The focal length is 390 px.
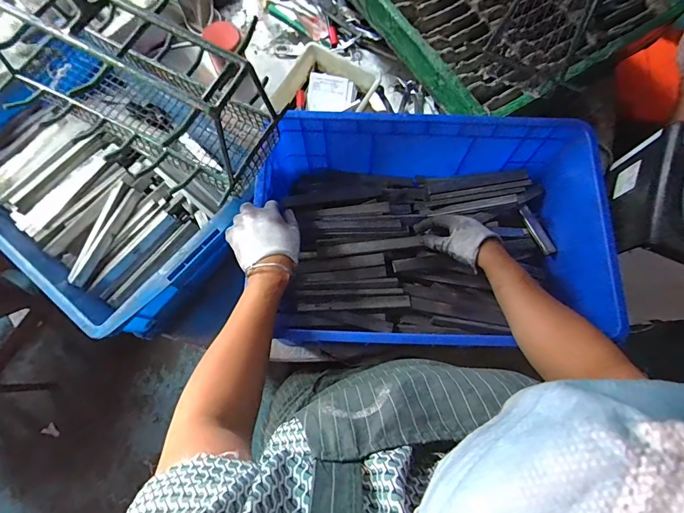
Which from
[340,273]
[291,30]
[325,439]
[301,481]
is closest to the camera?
[301,481]

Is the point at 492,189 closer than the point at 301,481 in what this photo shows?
No

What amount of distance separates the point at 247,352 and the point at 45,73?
0.448m

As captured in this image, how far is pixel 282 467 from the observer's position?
0.798 ft

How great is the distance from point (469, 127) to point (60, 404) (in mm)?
1439

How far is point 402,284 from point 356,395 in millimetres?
329

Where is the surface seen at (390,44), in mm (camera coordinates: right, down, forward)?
(104, -457, 832)

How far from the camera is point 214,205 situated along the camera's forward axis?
694 millimetres

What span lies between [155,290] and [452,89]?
0.634 meters

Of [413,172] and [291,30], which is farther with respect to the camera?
[291,30]

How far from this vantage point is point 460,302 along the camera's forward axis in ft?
2.101

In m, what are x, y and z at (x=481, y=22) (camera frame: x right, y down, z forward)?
(0.290, -0.486, 0.795)

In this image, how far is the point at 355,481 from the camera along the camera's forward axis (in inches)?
8.86

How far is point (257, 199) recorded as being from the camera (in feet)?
1.871

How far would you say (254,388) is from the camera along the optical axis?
0.431m

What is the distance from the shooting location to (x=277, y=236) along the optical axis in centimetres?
51.9

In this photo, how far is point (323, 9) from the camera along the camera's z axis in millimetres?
857

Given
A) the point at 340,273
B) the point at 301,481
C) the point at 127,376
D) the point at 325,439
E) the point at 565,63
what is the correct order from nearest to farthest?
the point at 301,481 → the point at 325,439 → the point at 340,273 → the point at 565,63 → the point at 127,376

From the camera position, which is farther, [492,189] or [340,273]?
[492,189]

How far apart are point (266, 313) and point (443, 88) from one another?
0.580 m

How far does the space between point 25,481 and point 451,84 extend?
64.31 inches

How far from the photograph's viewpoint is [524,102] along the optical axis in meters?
0.672

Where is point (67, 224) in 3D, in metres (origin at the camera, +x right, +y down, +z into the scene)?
(-0.457, -0.053, 0.657)
